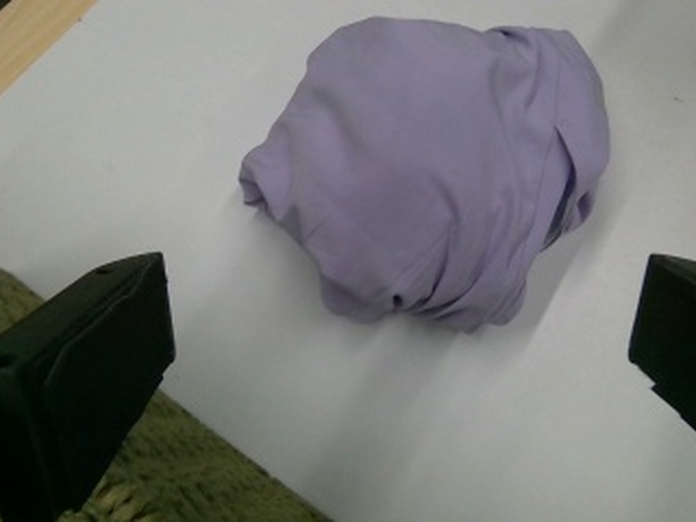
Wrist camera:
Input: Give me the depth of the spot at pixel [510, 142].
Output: Roughly 0.190m
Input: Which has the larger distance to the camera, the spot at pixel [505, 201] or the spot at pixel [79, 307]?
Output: The spot at pixel [505, 201]
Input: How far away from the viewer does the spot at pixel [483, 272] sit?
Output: Roughly 0.189m
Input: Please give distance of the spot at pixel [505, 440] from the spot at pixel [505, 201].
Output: Roughly 0.105m
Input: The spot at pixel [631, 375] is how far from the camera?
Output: Roughly 0.209m
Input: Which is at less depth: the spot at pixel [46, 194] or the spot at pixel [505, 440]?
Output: The spot at pixel [505, 440]
